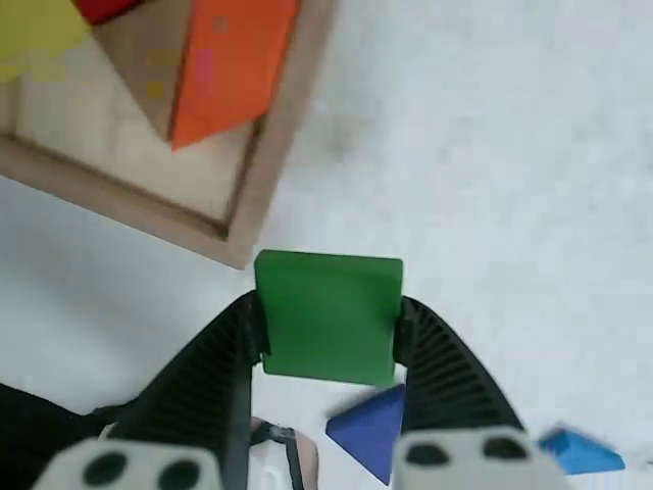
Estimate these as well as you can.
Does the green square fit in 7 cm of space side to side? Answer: yes
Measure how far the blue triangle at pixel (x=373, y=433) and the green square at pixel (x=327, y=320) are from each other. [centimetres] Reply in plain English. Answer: Straight-line distance, the blue triangle to the green square: 12.6 cm.
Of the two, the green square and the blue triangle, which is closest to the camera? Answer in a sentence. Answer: Of the green square and the blue triangle, the camera is closer to the green square.
